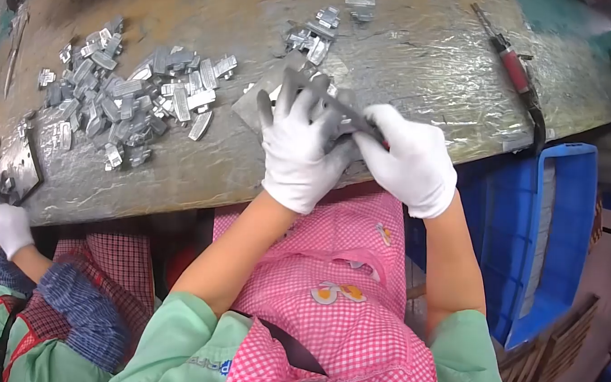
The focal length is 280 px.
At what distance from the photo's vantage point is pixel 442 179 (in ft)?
0.813

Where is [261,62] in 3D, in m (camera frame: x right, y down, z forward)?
(-0.062, -0.183, 0.362)

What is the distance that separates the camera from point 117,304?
0.482 metres

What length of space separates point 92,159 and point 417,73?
544mm

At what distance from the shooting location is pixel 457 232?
273 mm

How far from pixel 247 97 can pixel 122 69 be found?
0.230m

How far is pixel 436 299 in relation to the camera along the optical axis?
0.322 meters

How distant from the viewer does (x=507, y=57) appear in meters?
0.359

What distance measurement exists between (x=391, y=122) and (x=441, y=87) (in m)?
0.222

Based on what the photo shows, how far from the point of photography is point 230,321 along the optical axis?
24.8 cm

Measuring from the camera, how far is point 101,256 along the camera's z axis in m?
0.521

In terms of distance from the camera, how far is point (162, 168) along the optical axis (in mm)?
372

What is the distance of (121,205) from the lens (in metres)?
0.375

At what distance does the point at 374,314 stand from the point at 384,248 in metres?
0.164

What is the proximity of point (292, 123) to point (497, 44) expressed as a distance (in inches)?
16.58

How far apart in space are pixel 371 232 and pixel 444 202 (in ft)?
0.659

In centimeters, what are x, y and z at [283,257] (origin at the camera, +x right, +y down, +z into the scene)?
(-3.2, 10.4, 42.4)

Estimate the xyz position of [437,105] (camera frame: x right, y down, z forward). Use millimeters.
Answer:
(206, -127, 380)
